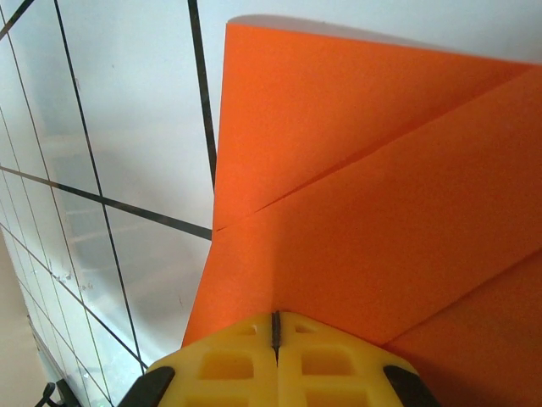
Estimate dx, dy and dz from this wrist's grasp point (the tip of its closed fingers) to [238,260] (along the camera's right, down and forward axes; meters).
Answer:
(-0.011, -0.019, 0.003)

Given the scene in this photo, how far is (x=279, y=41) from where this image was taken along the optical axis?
6.8cm

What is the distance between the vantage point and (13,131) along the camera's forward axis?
279 mm

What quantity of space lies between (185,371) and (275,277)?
3.2 cm

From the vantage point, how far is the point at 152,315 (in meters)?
0.164

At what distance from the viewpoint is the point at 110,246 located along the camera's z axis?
0.592ft

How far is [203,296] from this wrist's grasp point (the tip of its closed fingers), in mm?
34

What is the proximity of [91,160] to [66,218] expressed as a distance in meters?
0.088

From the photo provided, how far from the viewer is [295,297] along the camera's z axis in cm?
8.4

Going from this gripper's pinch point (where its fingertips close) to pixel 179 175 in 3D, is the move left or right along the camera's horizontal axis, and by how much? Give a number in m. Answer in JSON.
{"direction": "left", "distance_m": 0.032}

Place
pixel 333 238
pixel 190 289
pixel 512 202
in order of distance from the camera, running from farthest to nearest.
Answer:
pixel 190 289 > pixel 333 238 > pixel 512 202

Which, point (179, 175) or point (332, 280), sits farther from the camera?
point (179, 175)

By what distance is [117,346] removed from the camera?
0.748 feet

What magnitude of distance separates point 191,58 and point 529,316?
93mm

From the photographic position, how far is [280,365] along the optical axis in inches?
2.52

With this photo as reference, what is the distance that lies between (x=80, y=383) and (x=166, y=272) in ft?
1.178

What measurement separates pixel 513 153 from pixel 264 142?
47 millimetres

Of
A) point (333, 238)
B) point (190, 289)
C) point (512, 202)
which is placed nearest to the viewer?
point (512, 202)

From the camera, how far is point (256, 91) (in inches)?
2.94

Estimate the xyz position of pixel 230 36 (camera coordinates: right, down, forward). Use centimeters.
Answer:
(-0.9, -3.9, 7.7)

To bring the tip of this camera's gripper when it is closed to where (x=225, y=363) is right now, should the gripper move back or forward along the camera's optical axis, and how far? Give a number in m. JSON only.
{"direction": "back", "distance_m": 0.021}

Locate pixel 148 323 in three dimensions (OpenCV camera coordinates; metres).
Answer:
(-0.063, 0.060, 0.171)

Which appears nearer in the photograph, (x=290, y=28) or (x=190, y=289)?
(x=290, y=28)

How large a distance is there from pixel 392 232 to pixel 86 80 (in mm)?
144

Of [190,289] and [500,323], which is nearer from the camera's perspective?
[500,323]

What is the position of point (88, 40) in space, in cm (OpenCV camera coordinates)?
(-7.3, -6.6, 13.2)

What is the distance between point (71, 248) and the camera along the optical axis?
0.244m
